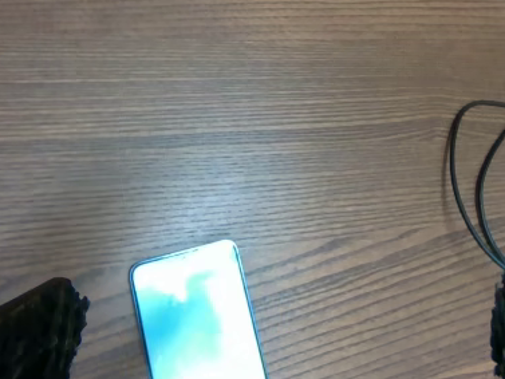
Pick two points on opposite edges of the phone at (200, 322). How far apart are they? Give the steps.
Actual span ≈ 7.6 cm
Opposite edges: (142, 336), (253, 311)
Span in the image = √((253 − 142)² + (336 − 311)²) = 114 px
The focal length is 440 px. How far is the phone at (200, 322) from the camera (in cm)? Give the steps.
Distance = focal length × actual span / span in the image = 440 × 7.6 / 114 = 29.3 cm
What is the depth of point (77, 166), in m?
0.306
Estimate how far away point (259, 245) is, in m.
0.334
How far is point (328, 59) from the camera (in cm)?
39.6
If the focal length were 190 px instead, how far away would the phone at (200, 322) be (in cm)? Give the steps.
Distance = focal length × actual span / span in the image = 190 × 7.6 / 114 = 12.7 cm
